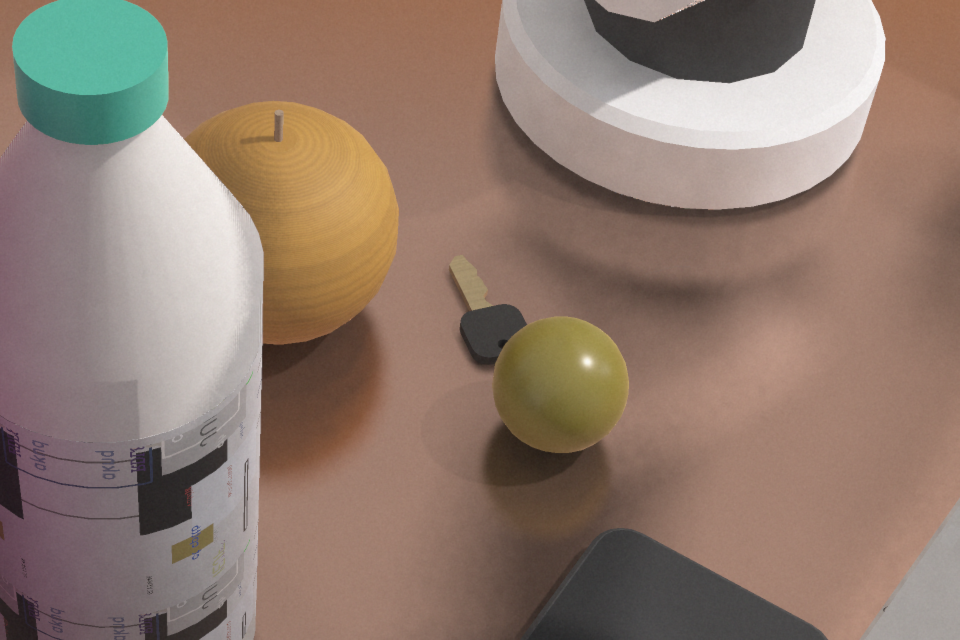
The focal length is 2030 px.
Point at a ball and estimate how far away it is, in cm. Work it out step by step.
Location: (560, 384)
Endpoints: (492, 384), (628, 384)
Apparent size = 628 - 492 = 136 px
Actual size ≈ 3.9 cm
Depth = focal length * actual size / apparent size = 2030 * 3.9 / 136 = 58.2 cm
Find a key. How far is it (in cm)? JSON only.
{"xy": [482, 315], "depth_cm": 63.0}
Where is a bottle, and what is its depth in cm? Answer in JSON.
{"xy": [122, 350], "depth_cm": 42.0}
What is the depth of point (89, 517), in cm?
45.5
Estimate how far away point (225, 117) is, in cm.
59.3
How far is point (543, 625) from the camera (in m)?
0.55
